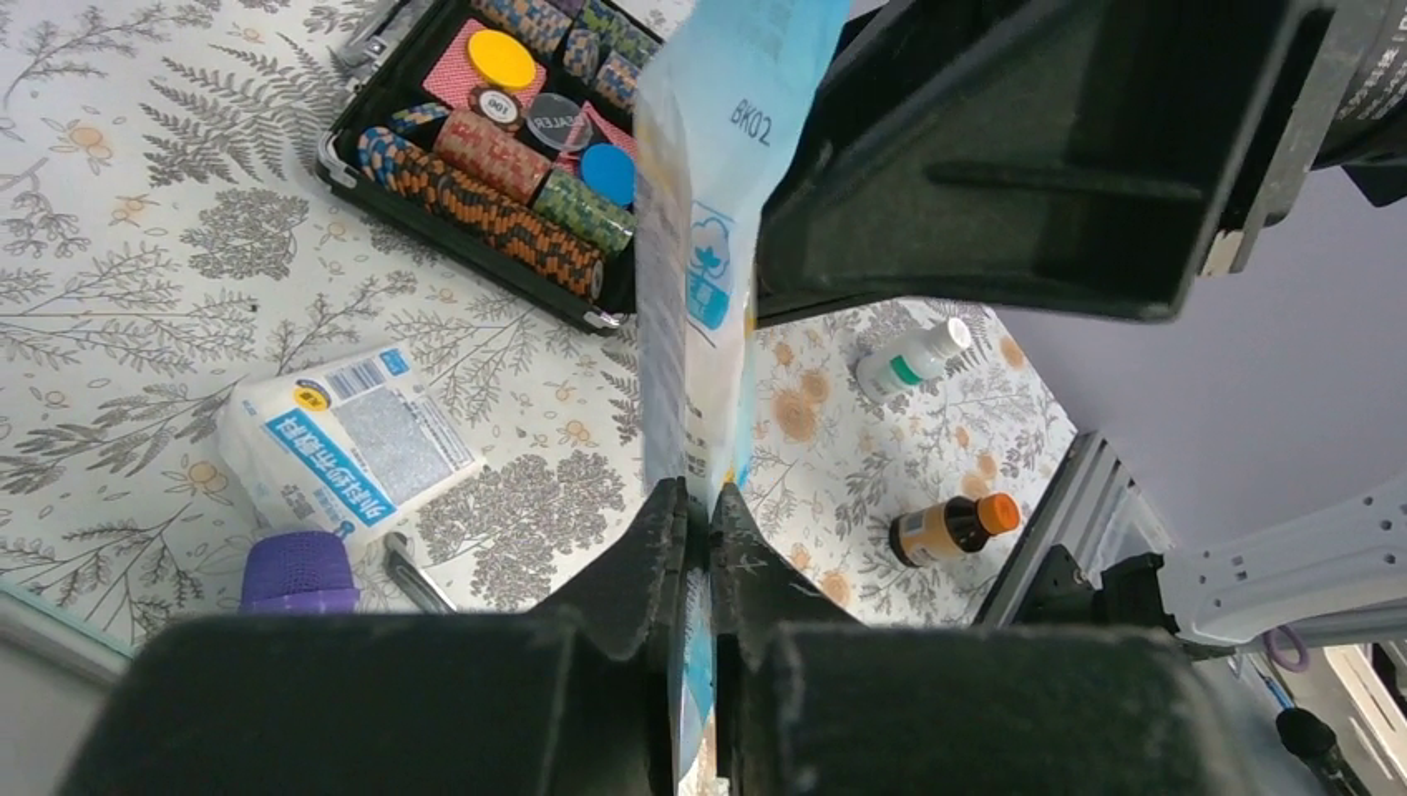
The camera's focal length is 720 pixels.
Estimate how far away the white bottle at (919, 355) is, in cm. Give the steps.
Real span ≈ 10.3 cm
Opposite edges: (861, 385), (969, 331)
Span in pixels = √((969 - 861)² + (385 - 331)²) = 121 px
Depth = focal length × real span / span in pixels = 720 × 10.3 / 121 = 61.3 cm
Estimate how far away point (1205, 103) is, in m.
0.119
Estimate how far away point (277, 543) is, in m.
0.317
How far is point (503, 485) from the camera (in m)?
0.426
